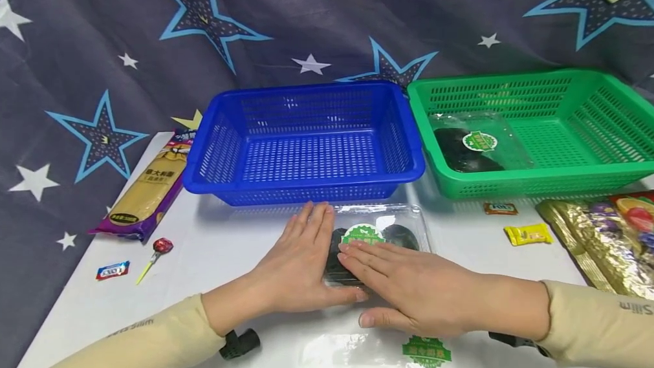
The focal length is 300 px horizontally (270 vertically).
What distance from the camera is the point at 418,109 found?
502 millimetres

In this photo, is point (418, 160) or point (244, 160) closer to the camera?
point (418, 160)

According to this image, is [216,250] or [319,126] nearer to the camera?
[216,250]

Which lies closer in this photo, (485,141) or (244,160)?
(485,141)

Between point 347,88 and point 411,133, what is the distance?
0.599 feet

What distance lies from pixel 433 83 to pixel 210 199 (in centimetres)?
46.8

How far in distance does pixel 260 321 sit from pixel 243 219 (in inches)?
7.13

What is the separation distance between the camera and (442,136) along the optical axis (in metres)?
0.528

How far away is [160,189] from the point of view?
0.529 m

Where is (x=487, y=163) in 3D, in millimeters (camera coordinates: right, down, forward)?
(251, -35, 478)

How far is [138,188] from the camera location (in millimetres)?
531

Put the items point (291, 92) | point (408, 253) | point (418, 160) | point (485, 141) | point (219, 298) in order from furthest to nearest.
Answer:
point (291, 92) > point (485, 141) > point (418, 160) > point (408, 253) > point (219, 298)

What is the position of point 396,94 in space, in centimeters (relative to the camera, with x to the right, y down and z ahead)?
(12.1, -17.2, 53.4)

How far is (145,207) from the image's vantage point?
50.2 cm

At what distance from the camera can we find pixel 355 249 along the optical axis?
14.74 inches

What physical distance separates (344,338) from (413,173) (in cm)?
24.9

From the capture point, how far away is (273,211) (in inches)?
19.81

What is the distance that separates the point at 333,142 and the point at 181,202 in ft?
1.019

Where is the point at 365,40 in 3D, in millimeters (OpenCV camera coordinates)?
(62, -256, 493)

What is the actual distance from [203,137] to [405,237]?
361mm

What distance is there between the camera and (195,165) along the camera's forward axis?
455 millimetres

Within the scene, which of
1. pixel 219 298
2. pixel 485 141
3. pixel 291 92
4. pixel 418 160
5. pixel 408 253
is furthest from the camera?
pixel 291 92

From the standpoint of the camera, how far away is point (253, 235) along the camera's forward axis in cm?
48.7
